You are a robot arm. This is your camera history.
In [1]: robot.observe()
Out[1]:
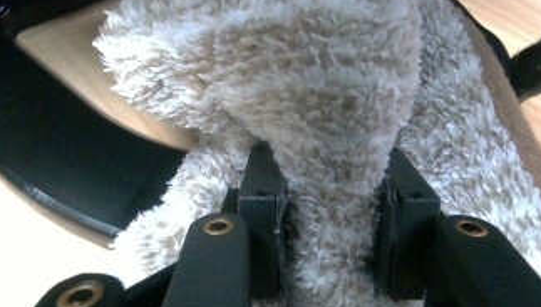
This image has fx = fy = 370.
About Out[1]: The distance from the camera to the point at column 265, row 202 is 0.076 m.
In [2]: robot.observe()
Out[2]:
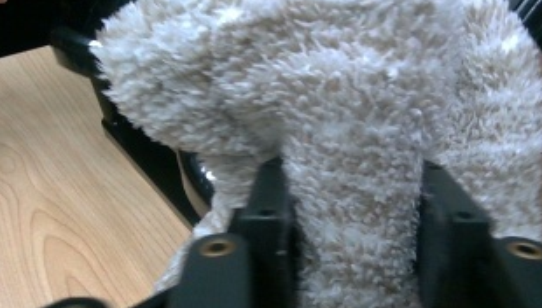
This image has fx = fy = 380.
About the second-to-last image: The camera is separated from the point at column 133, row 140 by 0.138 m.
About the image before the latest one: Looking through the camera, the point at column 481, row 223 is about 0.069 m away.
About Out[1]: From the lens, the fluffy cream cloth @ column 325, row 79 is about 0.083 m away.
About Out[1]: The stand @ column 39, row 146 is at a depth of 0.138 m.
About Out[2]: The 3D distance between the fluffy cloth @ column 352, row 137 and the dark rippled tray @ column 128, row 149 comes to 0.270 m.
